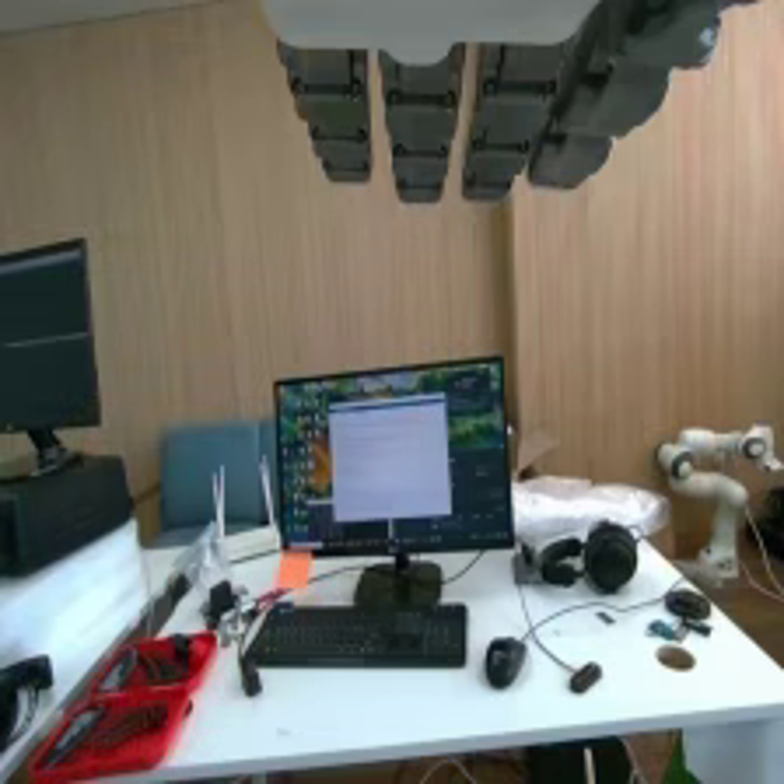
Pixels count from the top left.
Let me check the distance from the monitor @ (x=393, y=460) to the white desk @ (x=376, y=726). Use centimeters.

42.7 cm.

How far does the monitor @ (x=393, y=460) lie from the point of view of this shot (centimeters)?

108.6 cm.

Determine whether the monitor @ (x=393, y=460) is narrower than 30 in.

Yes.

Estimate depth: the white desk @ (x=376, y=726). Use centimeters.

77.6 cm.

